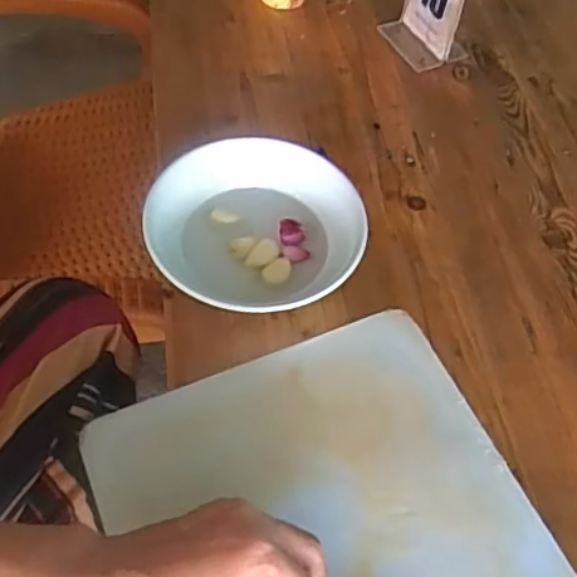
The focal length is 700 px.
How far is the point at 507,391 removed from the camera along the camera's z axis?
508 millimetres

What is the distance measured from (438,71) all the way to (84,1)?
549mm

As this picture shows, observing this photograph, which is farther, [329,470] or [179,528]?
[329,470]

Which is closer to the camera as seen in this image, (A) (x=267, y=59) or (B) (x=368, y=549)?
(B) (x=368, y=549)

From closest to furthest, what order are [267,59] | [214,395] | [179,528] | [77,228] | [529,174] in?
[179,528] → [214,395] → [529,174] → [267,59] → [77,228]

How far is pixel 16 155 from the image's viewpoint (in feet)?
3.45

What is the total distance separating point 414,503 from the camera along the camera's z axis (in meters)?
0.45

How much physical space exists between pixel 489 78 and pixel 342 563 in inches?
19.81

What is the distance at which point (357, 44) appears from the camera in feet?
2.38

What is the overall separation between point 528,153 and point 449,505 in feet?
1.15

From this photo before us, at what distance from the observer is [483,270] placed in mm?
567

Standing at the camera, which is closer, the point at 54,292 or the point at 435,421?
the point at 435,421

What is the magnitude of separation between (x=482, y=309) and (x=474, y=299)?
0.01m

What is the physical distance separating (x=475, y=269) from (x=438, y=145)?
0.472ft

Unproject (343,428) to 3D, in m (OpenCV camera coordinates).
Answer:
(0.037, 0.092, 0.468)

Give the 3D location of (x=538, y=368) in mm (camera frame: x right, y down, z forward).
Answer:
(184, 59, 518)

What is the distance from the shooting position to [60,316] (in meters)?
0.51

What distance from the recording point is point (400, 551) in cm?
42.9

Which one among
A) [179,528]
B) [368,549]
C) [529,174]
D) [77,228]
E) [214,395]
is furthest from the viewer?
[77,228]

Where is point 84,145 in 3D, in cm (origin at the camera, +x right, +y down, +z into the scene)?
(-31.3, -22.1, 106.5)

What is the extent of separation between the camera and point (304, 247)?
535 mm

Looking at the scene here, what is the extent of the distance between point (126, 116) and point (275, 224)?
0.62 m

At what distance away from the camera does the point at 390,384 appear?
48.3cm
